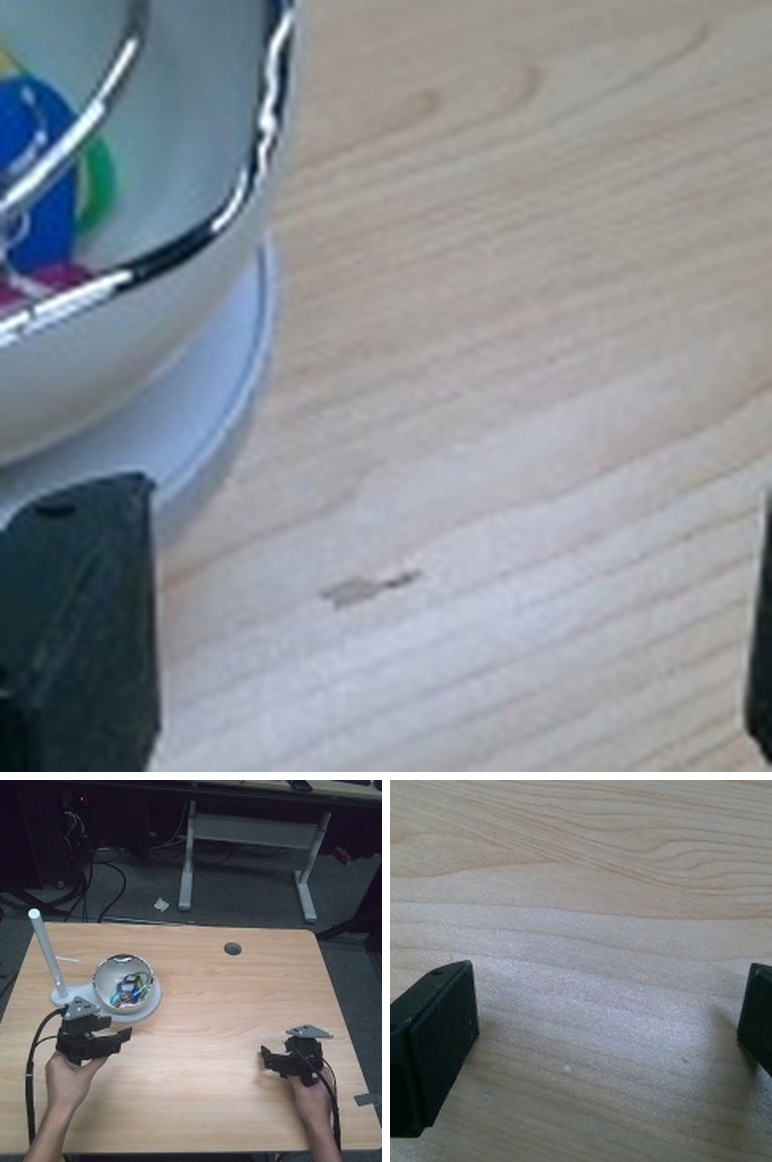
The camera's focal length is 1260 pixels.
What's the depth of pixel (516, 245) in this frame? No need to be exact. Approx. 29 centimeters
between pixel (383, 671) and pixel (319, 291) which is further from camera Pixel (319, 291)
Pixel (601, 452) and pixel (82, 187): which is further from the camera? Pixel (601, 452)
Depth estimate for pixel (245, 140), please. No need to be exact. Approx. 18 centimeters
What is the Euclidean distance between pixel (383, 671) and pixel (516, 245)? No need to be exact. Approx. 12 centimeters
